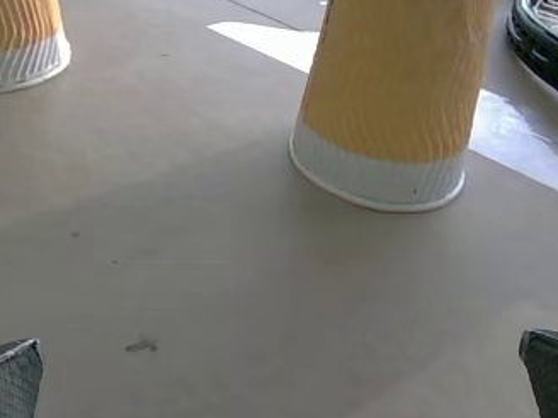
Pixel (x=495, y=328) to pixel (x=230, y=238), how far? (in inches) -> 3.5
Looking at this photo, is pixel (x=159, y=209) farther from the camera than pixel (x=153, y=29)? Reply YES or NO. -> NO
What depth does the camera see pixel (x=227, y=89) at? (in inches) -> 12.7
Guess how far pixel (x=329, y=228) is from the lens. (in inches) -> 9.5
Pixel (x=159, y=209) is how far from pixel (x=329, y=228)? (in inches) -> 2.4
